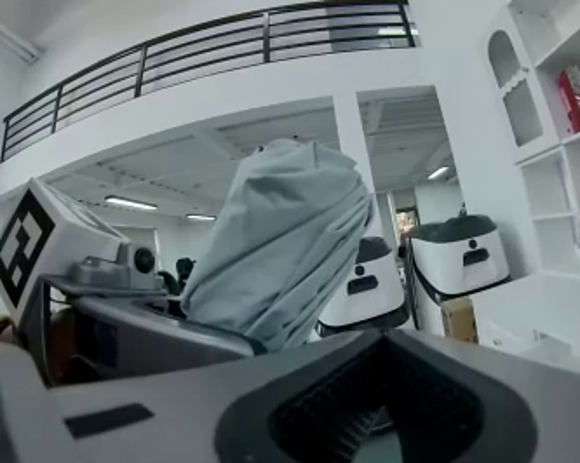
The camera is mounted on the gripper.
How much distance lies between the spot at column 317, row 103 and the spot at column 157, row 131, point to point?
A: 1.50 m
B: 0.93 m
A
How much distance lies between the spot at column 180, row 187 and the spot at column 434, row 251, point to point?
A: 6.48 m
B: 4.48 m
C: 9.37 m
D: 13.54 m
B
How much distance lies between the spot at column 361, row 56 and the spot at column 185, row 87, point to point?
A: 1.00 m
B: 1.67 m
B
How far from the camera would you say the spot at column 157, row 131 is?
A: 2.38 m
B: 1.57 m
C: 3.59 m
A
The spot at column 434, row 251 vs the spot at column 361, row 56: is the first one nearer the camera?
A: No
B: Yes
B
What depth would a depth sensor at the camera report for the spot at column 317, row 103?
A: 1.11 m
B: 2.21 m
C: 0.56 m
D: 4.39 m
B
